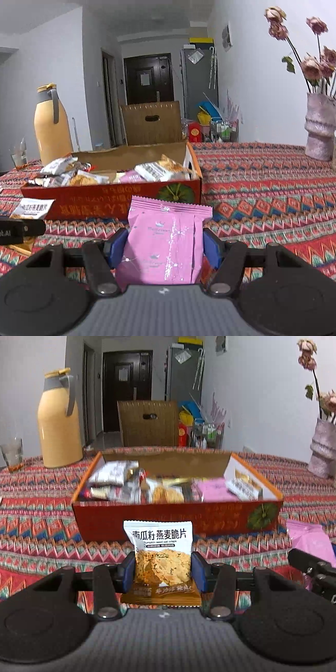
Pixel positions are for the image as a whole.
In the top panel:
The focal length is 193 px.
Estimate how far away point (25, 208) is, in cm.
19.3
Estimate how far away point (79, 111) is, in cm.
255.3
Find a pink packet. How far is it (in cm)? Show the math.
Position in the image: (164, 245)
Edges: (127, 239), (203, 253)
Size in the image = sqrt((203 - 127)^2 + (253 - 239)^2) = 77 px
Physical size: about 5.3 cm
Depth = focal length * physical size / size in the image = 193 * 5.3 / 77 = 13.3 cm
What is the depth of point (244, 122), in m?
1.729
